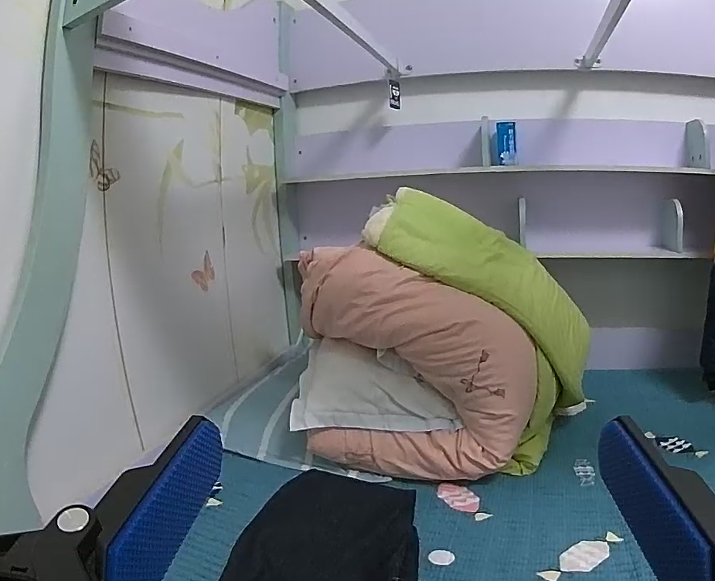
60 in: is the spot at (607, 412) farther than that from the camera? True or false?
false

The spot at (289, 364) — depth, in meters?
1.362 m

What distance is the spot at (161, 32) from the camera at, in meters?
0.823 m

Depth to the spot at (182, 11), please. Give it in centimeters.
89.4 cm

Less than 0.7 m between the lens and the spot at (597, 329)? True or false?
false

